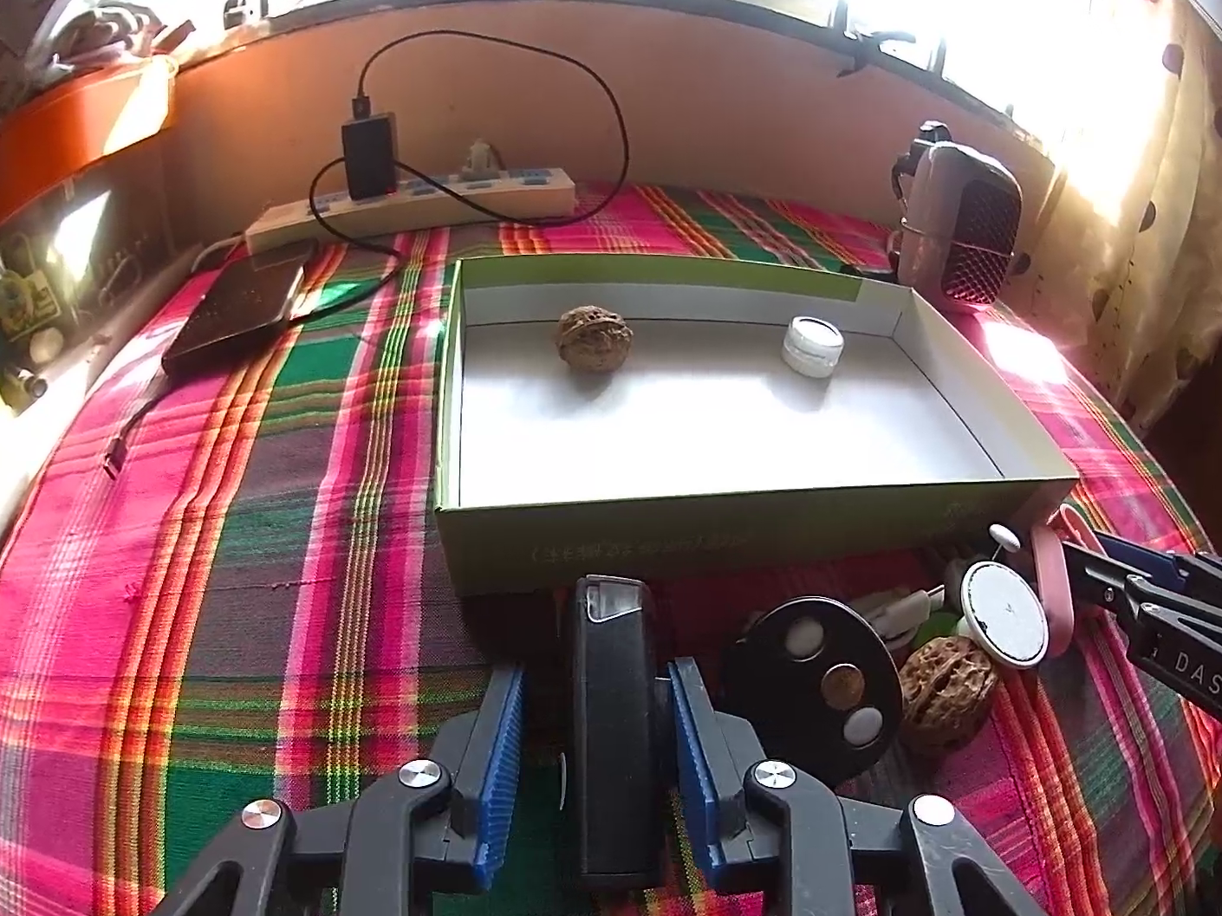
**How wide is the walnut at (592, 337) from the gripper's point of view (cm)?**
About 2.9 cm

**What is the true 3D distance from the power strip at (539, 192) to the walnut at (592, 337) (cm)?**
About 22.5 cm

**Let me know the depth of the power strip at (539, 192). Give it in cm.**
About 32.8 cm

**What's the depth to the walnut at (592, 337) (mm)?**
About 191 mm

